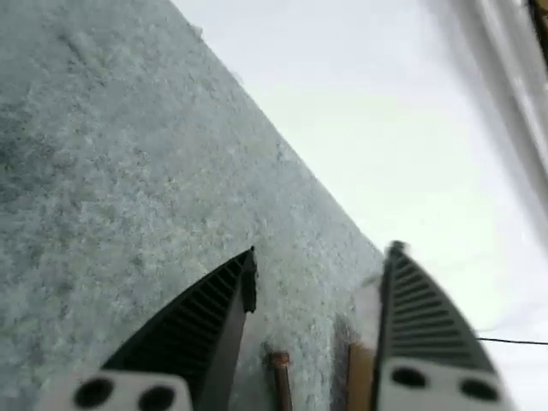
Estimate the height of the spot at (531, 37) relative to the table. Its height is 0.262 m.
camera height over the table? The camera is at 0.180 m.
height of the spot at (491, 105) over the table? Its height is 0.212 m.
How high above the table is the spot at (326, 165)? It's 0.021 m up.
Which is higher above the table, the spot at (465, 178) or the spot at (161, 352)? The spot at (465, 178) is higher.
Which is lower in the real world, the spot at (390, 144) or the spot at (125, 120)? The spot at (125, 120) is lower.
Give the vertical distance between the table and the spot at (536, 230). Its height is 0.199 m.
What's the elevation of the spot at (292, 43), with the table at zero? It's 0.073 m up.
